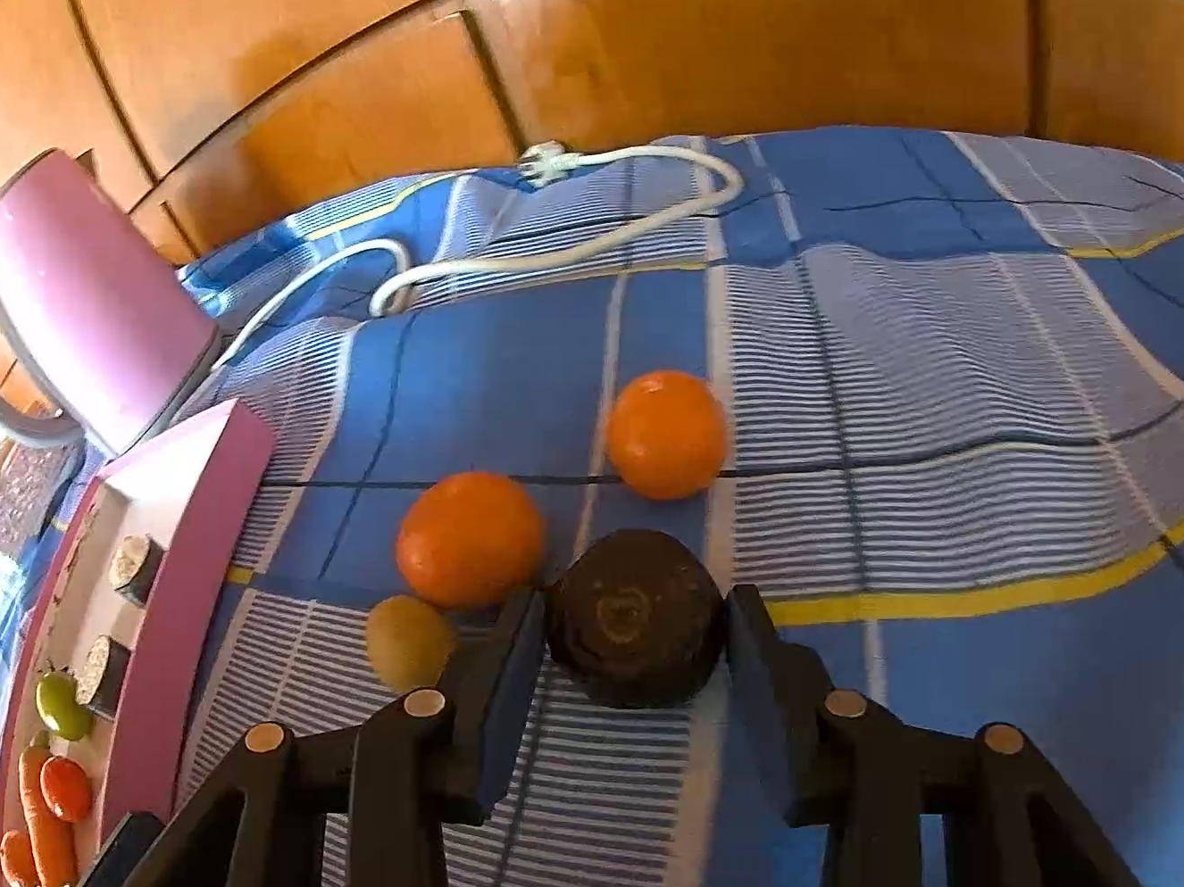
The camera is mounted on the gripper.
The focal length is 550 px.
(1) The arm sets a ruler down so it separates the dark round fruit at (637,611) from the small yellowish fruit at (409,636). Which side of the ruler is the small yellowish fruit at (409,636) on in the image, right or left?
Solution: left
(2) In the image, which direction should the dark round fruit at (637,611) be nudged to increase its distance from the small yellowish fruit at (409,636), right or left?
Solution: right
